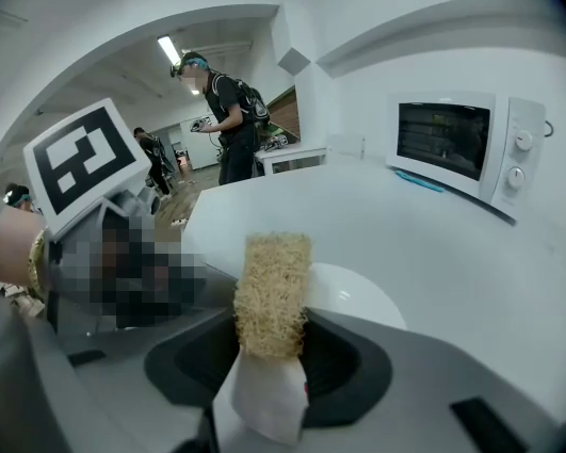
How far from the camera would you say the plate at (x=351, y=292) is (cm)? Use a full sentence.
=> From the viewpoint of this photo, the plate at (x=351, y=292) is 14 centimeters away.
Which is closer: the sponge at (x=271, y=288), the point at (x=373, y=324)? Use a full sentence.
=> The sponge at (x=271, y=288) and the point at (x=373, y=324) differ in depth, and the closer of them is the point at (x=373, y=324).
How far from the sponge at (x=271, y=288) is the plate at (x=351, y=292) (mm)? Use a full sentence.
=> The plate at (x=351, y=292) and the sponge at (x=271, y=288) are 86 millimeters apart.
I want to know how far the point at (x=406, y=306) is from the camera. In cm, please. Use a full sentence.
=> The camera sees the point at (x=406, y=306) at a depth of 12 centimeters.
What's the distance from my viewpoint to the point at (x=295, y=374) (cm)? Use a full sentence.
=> The point at (x=295, y=374) lies at roughly 9 centimeters from the camera.
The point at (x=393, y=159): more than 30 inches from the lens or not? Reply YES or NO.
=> NO
